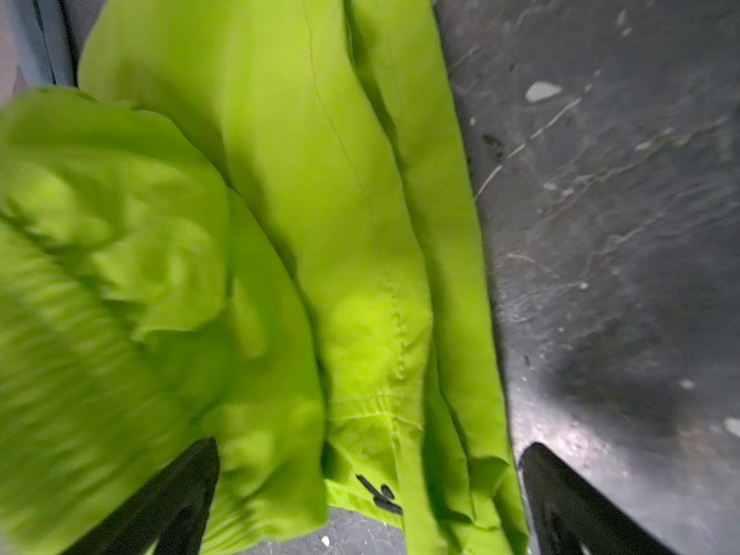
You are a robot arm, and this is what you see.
<question>Looking at this photo, what's the depth of pixel x=27, y=425?
A: 9 cm
B: 4 cm</question>
<answer>A</answer>
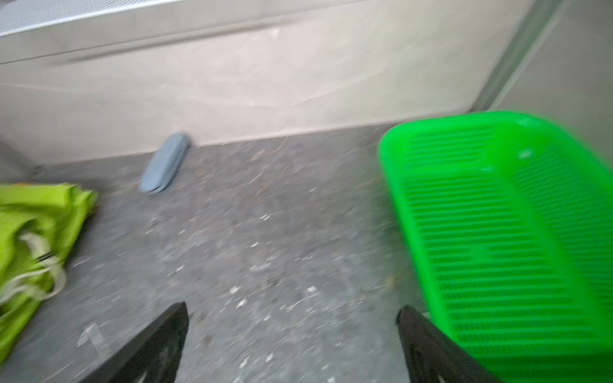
<question>Looking at this photo, what's the depth of pixel x=102, y=68?
A: 42 cm
B: 64 cm
C: 97 cm
D: 28 cm</question>
<answer>A</answer>
